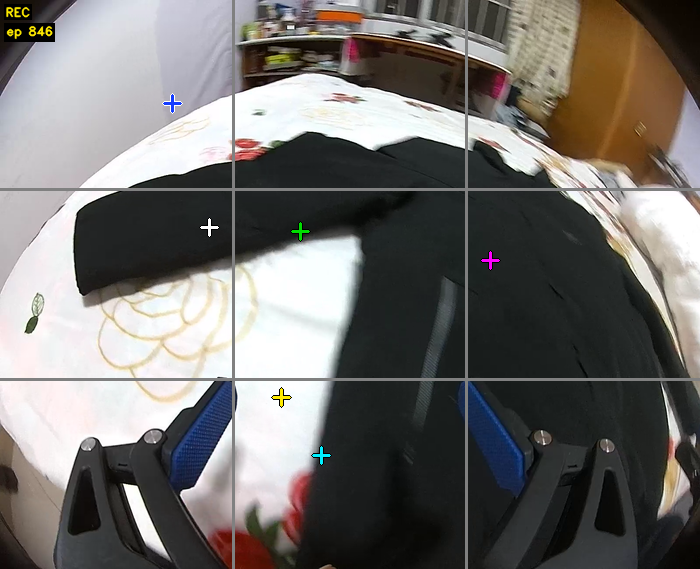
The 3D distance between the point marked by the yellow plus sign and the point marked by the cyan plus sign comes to 59 mm.
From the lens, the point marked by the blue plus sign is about 841 mm away.
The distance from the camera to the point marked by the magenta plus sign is 249 mm.
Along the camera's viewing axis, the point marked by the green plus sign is 264 mm out.
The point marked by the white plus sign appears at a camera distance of 237 mm.
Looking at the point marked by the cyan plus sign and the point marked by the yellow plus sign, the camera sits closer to the point marked by the cyan plus sign.
